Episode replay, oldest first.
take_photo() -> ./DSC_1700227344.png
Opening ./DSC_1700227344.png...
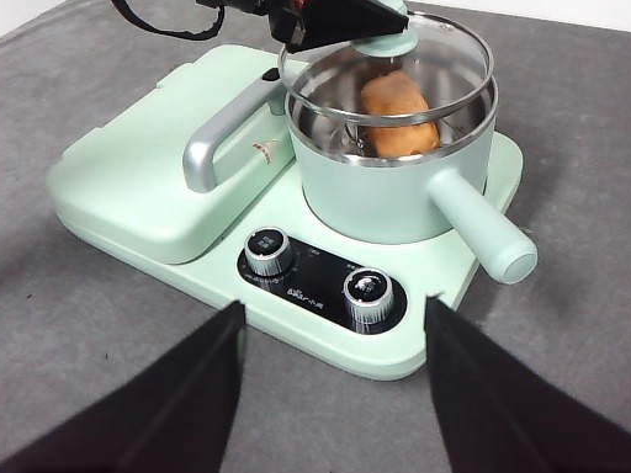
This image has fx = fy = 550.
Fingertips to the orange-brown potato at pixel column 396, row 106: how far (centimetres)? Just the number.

29.7

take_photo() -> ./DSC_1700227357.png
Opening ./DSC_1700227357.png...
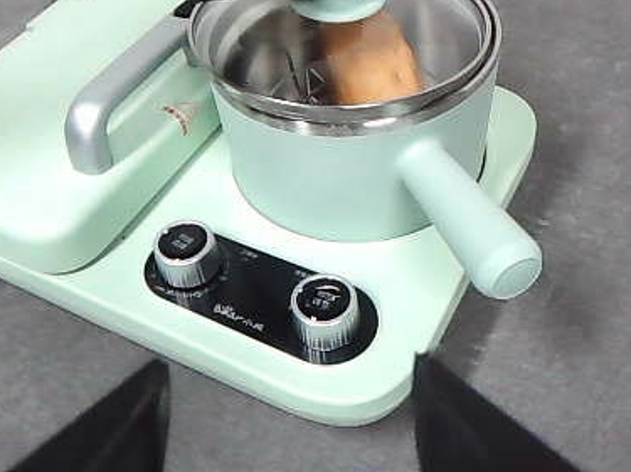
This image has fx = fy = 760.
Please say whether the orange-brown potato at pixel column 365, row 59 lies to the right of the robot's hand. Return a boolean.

true

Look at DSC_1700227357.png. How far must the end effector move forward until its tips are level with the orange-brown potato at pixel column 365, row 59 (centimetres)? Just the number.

29.1

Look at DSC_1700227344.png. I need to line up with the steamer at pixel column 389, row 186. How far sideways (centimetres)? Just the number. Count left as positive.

-3.9

